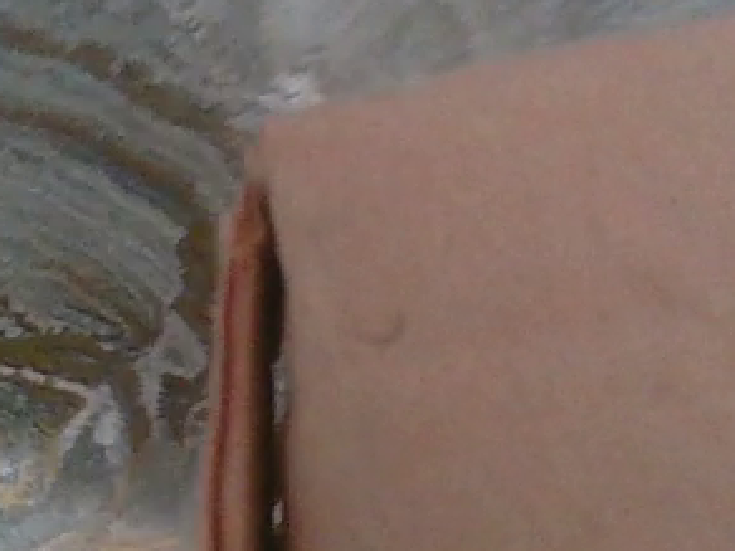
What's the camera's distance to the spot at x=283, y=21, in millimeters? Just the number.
105
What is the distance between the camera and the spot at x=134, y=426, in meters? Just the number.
0.113
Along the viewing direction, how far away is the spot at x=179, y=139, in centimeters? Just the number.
10.3
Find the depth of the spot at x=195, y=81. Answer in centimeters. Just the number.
10.2
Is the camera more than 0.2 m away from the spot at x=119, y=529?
nope
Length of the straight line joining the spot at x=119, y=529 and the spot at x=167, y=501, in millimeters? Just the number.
7
